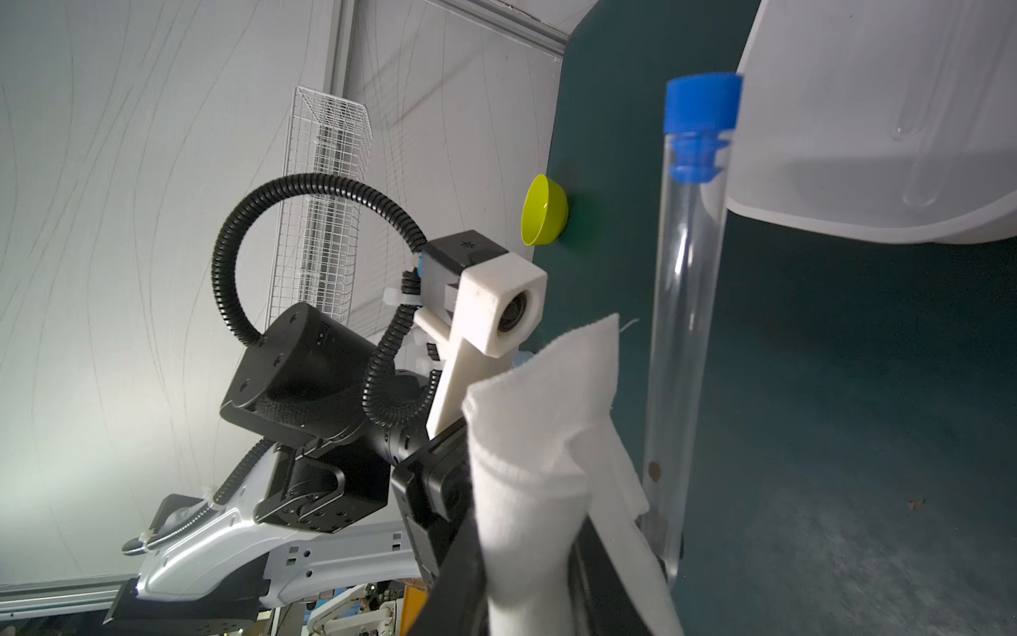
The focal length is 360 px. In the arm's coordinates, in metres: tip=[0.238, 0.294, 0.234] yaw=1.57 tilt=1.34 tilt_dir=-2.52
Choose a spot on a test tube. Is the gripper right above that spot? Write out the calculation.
Test tube: pixel (701, 109)
Where the gripper would land: (952, 510)
Error right in the picture: about 0.070 m, after correcting for the viewing angle (in raw pixels, the point is left of the landing spot)
Error up in the picture: about 0.066 m
Picture right, in the arm's axes = (cos(yaw), sin(yaw)) = (cos(1.57), sin(1.57)) = (0.001, 1.000)
Picture up, in the arm's axes = (-sin(yaw), cos(yaw)) = (-1.000, 0.001)
Move = error right * picture right + error up * picture up = 0.070 * (0.001, 1.000) + 0.066 * (-1.000, 0.001) = (-0.066, 0.070) m
Goal = tip + move = (0.238, 0.294) + (-0.066, 0.070) = (0.172, 0.364) m
Distance to move = sqrt((-0.066)^2 + 0.070^2) = 0.096 m
Lined up (within 0.02 m)? 0.096 >= 0.02, so no
